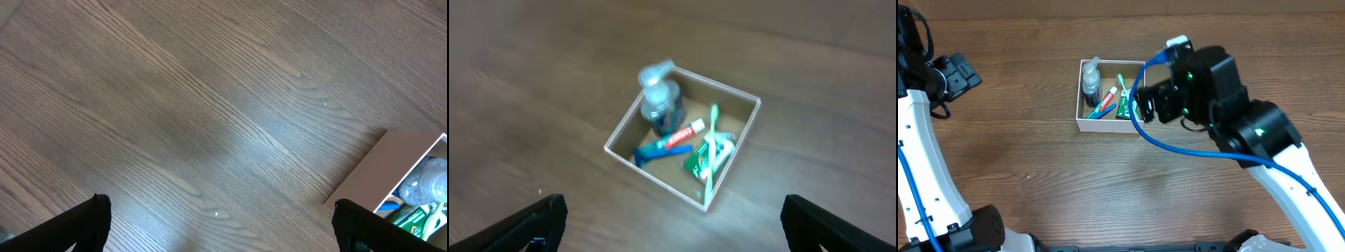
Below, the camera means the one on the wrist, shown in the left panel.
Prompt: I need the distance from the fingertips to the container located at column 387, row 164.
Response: 36.7 cm

